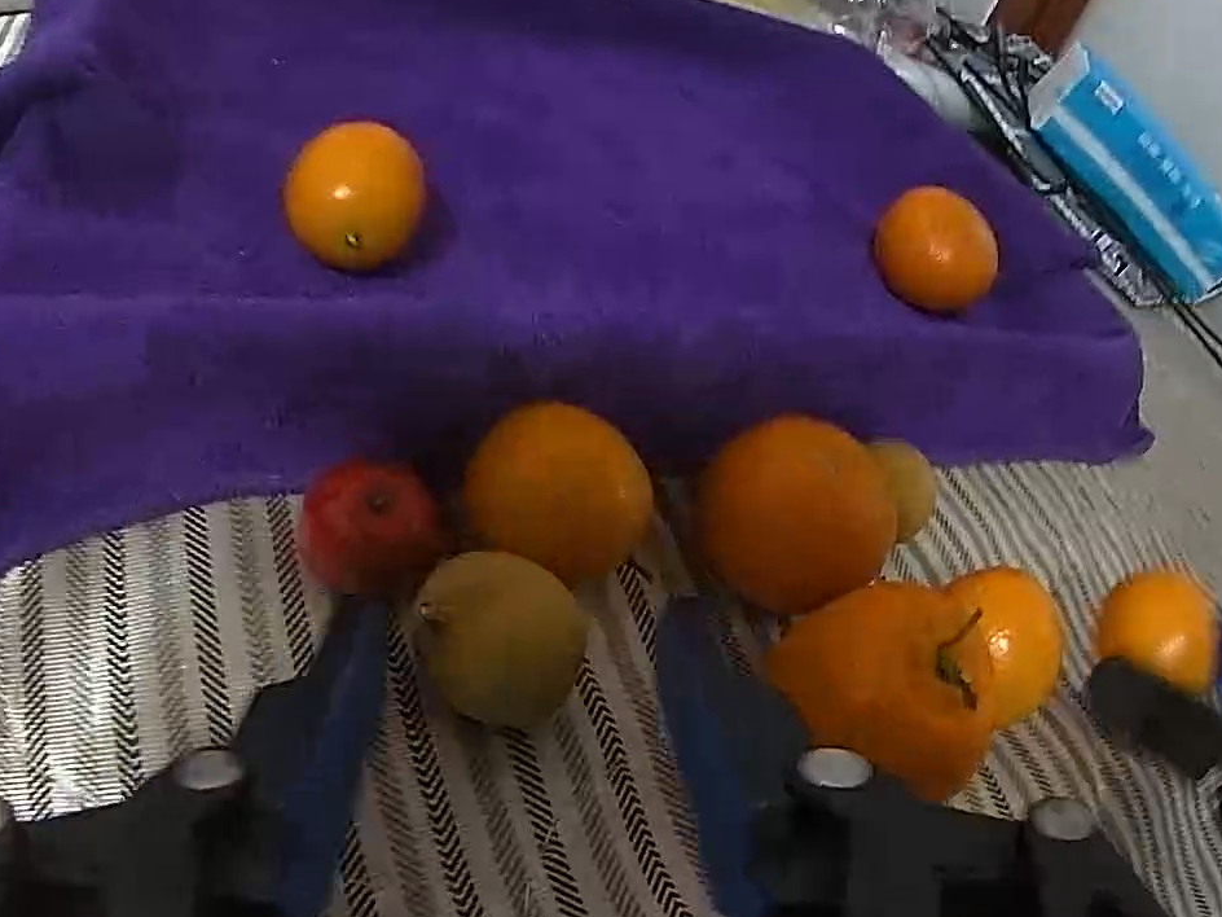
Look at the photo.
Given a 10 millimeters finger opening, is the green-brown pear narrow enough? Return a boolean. false
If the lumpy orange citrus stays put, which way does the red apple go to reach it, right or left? right
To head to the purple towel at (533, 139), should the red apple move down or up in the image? up
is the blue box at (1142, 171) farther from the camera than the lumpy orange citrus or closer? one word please farther
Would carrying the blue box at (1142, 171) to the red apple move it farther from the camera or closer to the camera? closer
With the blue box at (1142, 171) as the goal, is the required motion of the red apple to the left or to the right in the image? right
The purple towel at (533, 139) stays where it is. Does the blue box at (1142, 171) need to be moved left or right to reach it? left
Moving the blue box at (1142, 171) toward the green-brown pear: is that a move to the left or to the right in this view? left
